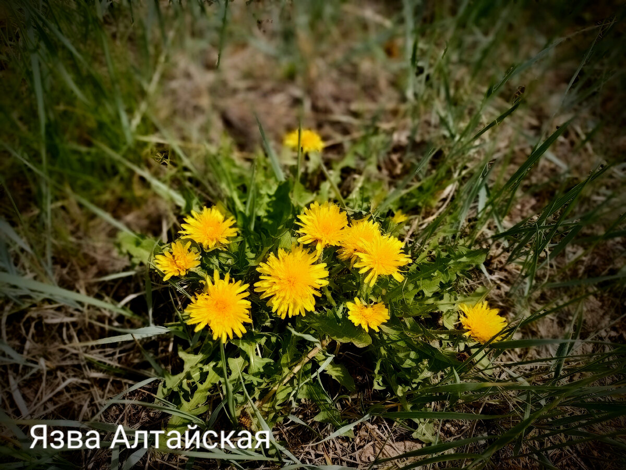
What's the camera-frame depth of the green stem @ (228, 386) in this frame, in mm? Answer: Approximately 248 millimeters.
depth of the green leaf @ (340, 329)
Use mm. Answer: Approximately 258 millimeters.
